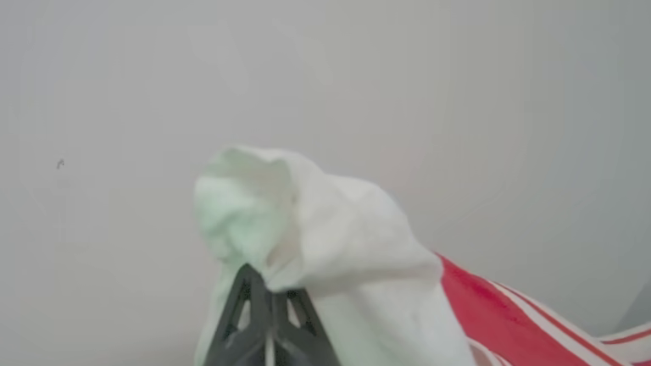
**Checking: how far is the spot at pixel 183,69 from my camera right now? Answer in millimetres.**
304mm

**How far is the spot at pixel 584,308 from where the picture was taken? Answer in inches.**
22.1in

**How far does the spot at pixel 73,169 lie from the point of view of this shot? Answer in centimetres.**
31.6cm

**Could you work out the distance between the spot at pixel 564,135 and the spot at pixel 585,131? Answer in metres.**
0.021m

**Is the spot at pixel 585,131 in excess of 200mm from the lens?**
Yes

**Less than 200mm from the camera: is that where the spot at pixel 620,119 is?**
No

